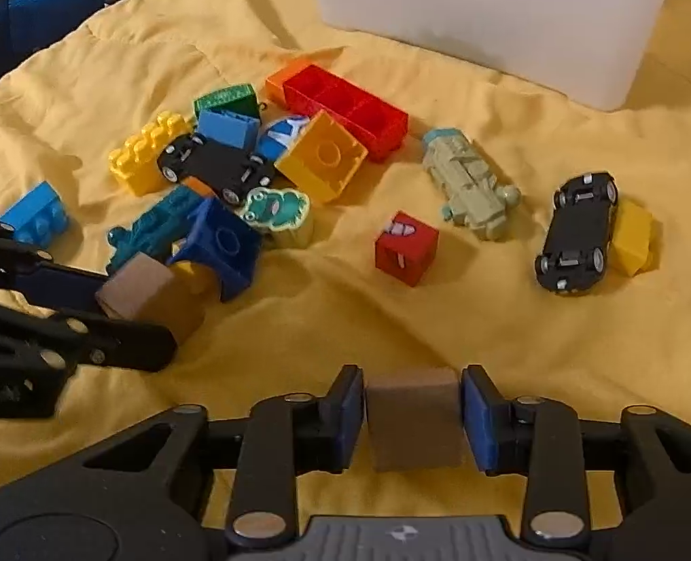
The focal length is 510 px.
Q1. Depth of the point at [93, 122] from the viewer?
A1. 12.2 inches

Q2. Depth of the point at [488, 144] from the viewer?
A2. 10.1 inches

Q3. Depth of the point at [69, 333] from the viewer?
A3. 5.8 inches

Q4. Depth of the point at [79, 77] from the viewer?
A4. 13.8 inches

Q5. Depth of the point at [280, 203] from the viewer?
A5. 9.3 inches

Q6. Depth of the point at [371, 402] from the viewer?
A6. 5.4 inches

